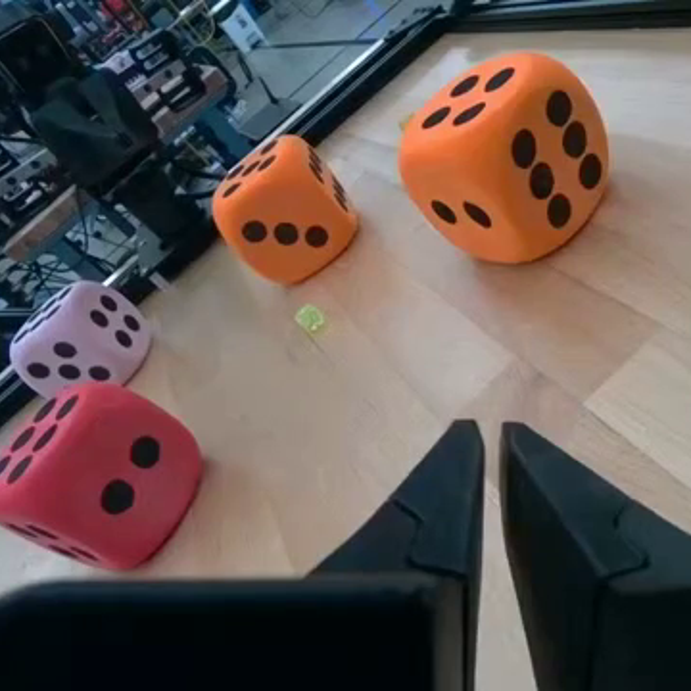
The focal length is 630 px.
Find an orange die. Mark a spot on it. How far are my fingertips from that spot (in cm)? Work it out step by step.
Where the fingertips would meet: pixel (498, 449), depth ≈ 10.9 cm
Orange die: pixel (505, 150), depth ≈ 28.3 cm
Forward = object depth - fingertip depth = 28.3 - 10.9 = 17.4 cm
Right of the fingertips ≈ 2.1 cm
Down from the fingertips ≈ -10.6 cm
Total distance = √(forward² + right² + down²) = √(17.4² + 2.1² + (-10.6)²) = 20.5 cm
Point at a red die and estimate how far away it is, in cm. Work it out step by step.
Pixel: (96, 471)
Edges: (18, 434), (181, 516)
Size in the image = √((181 - 18)² + (516 - 434)²) = 182 px
Actual size ≈ 9.9 cm
Depth = focal length · actual size / size in the image = 630 · 9.9 / 182 = 34.3 cm
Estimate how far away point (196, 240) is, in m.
0.67
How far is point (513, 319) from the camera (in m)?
0.31
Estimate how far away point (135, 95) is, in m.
0.47
